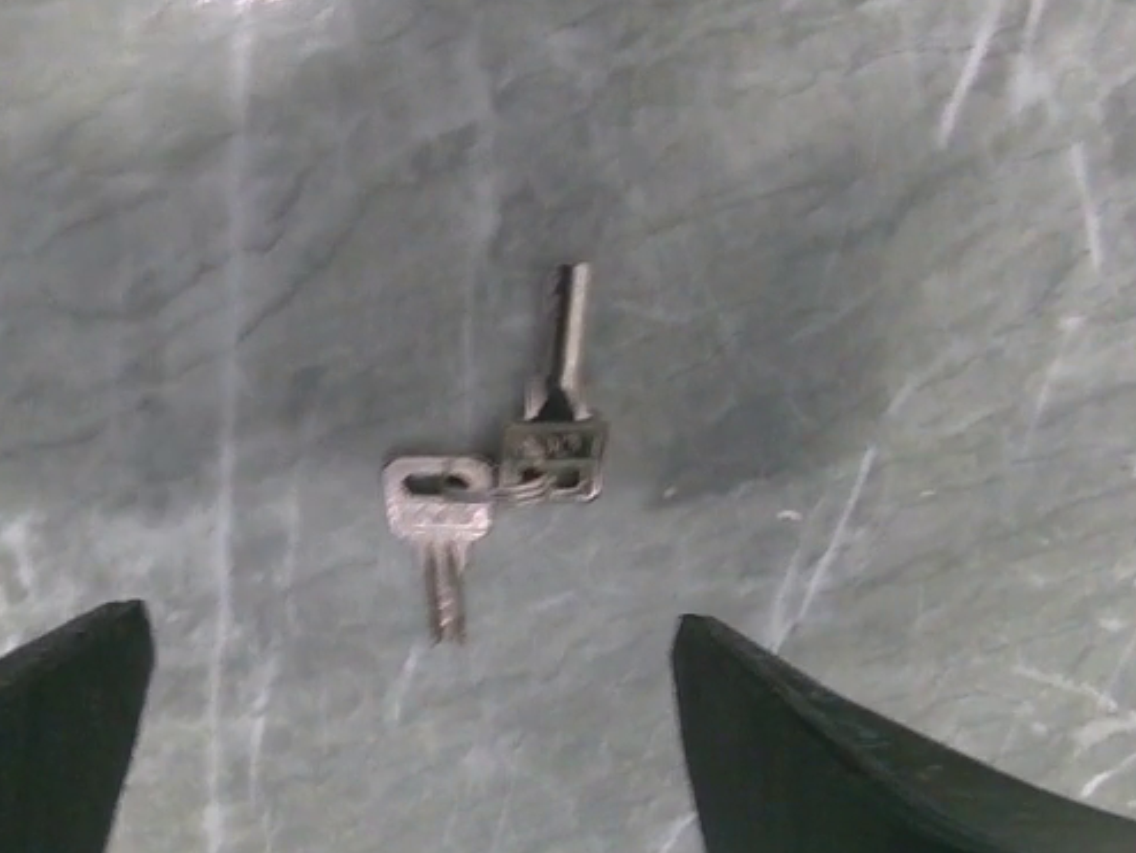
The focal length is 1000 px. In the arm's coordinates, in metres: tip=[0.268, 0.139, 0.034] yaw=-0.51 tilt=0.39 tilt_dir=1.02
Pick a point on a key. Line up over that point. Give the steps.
Key: pixel (435, 486)
Spot straight below the gripper: (413, 546)
Offset right in the image: about 0.003 m
Offset up in the image: about 0.011 m
Image right, in the arm's axes = (cos(yaw), sin(yaw)) = (cos(-0.51), sin(-0.51)) = (0.873, -0.488)
Image up, in the arm's axes = (-sin(yaw), cos(yaw)) = (0.488, 0.873)
Move = offset right * image right + offset up * image up = 0.003 * (0.873, -0.488) + 0.011 * (0.488, 0.873) = (0.008, 0.008) m
Target = tip + move = (0.268, 0.139) + (0.008, 0.008) = (0.276, 0.147) m
Length of the move = sqrt(0.008^2 + 0.008^2) = 0.011 m
Lined up before moving (within 0.02 m)? 0.011 < 0.02, so yes
